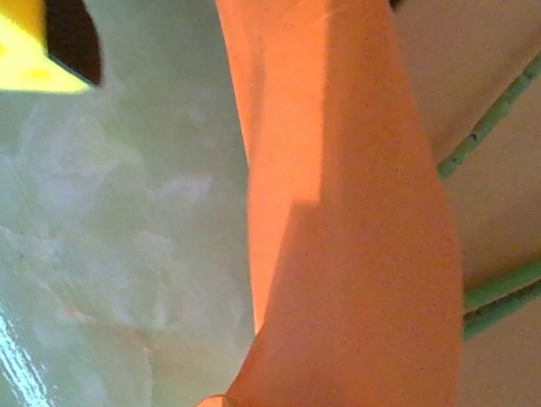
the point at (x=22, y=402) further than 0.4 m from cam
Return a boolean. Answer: False
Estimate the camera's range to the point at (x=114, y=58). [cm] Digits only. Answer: 18.1
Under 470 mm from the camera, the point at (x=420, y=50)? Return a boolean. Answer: True
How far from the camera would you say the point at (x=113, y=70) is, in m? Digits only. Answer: 0.181
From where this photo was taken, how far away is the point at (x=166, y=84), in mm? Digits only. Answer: 184
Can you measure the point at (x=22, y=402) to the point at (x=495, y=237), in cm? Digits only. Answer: 17.8
